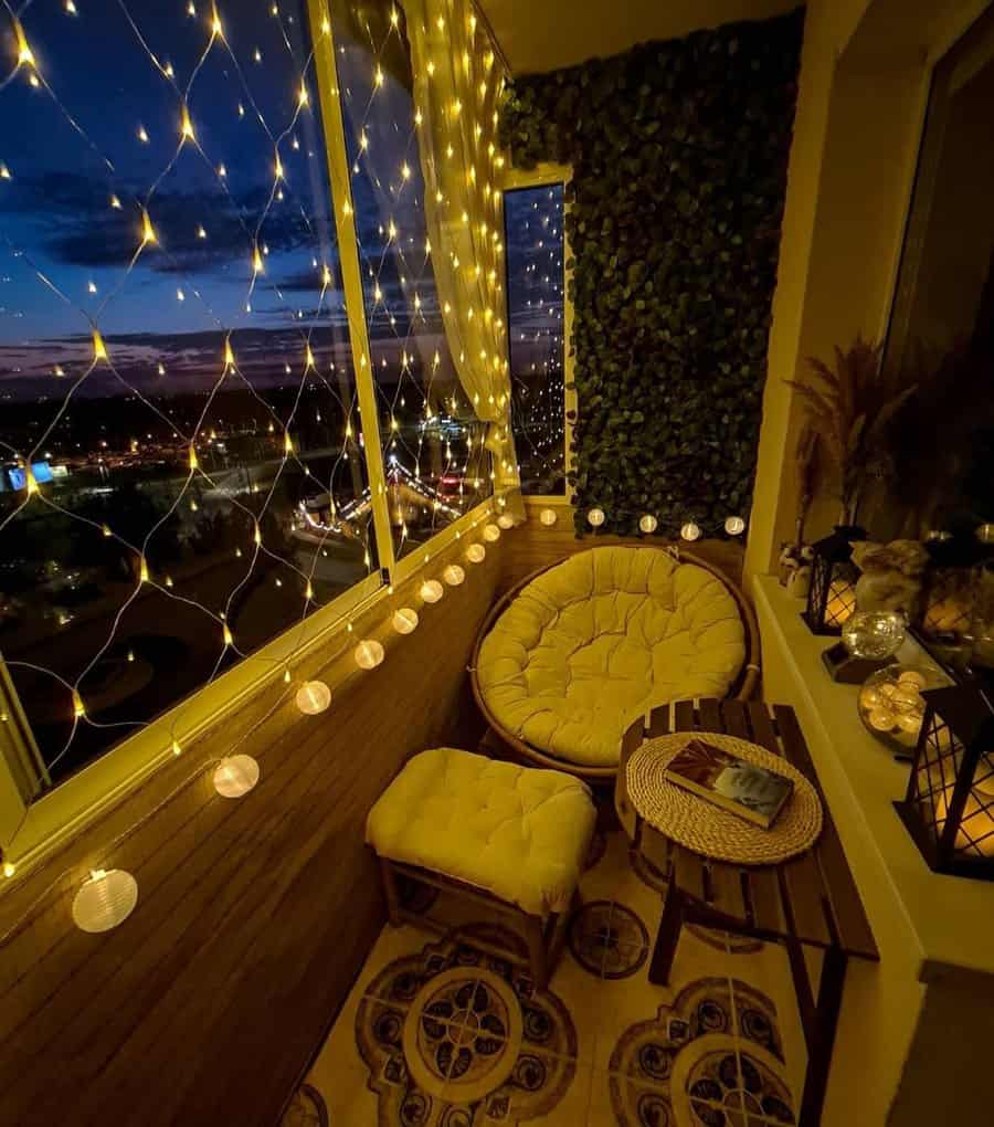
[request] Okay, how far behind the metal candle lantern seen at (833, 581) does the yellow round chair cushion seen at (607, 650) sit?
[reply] 0.68 m
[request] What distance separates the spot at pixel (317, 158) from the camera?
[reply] 1.42 m
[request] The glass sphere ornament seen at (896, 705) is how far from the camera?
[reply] 1.14 m
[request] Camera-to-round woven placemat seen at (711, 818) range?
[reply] 1.16 m
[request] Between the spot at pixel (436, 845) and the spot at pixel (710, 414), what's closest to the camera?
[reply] The spot at pixel (436, 845)
